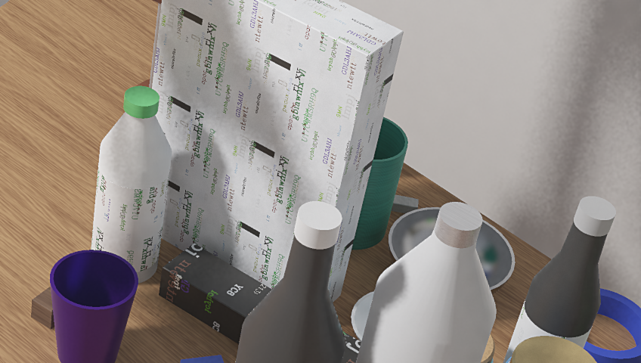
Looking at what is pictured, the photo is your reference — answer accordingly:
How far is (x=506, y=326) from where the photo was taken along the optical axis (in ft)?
4.375

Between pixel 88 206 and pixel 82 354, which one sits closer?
pixel 82 354

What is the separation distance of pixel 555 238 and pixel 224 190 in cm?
74.1

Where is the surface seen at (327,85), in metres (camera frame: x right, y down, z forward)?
(0.006, -0.079, 1.145)

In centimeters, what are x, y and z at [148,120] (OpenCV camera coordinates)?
(-14.8, -5.2, 120.1)

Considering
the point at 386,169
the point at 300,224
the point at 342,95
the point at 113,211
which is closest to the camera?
the point at 300,224

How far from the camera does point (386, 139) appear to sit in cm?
138.4

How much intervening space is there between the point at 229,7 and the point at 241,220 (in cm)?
21.2

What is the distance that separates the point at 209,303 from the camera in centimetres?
125.1

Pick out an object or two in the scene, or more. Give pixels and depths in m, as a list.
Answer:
- cup (91, 289): 1.206 m

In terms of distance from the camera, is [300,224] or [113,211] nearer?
[300,224]

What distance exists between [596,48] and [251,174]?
0.650 metres

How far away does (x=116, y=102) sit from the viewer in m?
1.511

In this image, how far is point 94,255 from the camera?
46.80 inches

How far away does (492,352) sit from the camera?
1158 millimetres

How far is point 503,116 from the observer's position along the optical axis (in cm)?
186.6

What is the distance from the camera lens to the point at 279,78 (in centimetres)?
117.0

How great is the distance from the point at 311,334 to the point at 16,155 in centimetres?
55.0
